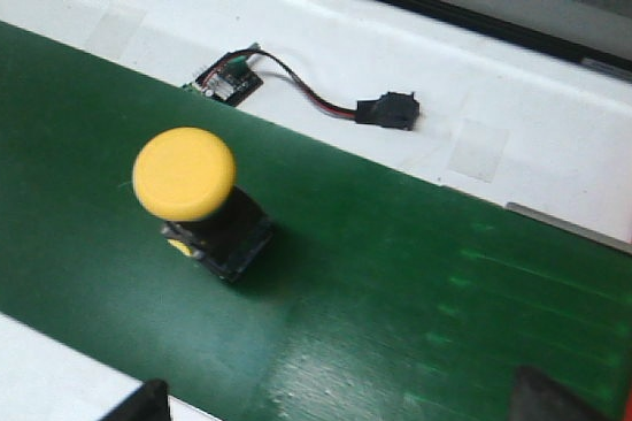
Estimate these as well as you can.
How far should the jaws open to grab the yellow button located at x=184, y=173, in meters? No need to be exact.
The estimated width of the yellow button located at x=184, y=173 is 0.04 m.
